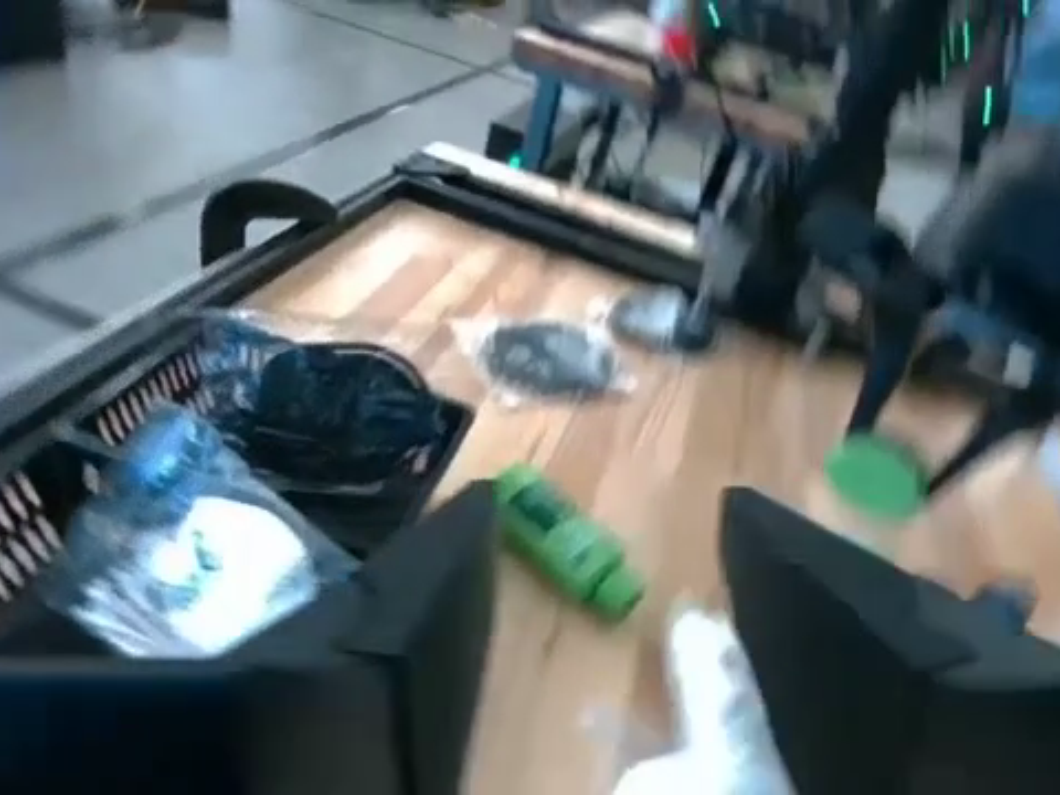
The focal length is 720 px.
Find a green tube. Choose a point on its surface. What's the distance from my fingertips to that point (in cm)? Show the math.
Where the fingertips would meet: pixel (611, 527), depth: about 11.0 cm
Green tube: pixel (564, 542), depth: about 37.0 cm
Forward = object depth - fingertip depth = 37.0 - 11.0 = 26.0 cm
Right of the fingertips: about -0.1 cm
Down from the fingertips: about 5.3 cm
Distance = sqrt(forward^2 + right^2 + down^2) = sqrt(26.0^2 + (-0.1)^2 + 5.3^2) = 26.5 cm
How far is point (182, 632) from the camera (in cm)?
26.8
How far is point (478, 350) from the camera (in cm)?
53.9
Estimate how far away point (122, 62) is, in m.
3.613
